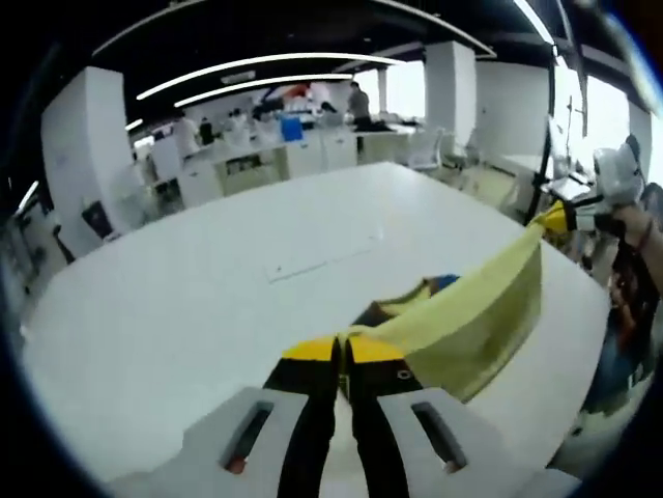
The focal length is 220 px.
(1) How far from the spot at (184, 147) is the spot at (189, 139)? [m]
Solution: 0.17 meters
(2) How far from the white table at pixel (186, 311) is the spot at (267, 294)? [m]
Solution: 0.18 meters
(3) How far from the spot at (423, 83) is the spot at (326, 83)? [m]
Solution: 2.92 meters
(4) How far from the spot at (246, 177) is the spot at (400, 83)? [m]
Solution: 4.53 meters
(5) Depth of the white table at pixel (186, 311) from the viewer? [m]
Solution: 0.35 meters
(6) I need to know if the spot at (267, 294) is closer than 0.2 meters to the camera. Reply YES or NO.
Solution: NO
